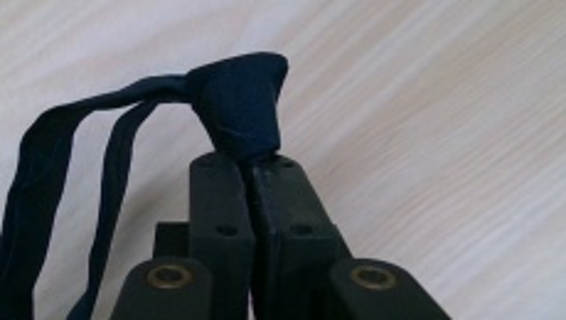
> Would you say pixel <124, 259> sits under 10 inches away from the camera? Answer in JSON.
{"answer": true}
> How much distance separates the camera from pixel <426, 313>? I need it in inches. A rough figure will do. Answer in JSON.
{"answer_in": 3}
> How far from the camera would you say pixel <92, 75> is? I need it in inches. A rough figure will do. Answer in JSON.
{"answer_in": 6}
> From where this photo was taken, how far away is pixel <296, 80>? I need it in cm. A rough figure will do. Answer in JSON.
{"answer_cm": 17}
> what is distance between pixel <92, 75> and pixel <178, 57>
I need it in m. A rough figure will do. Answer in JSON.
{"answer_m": 0.03}
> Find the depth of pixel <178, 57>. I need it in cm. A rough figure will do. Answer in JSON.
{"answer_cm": 16}
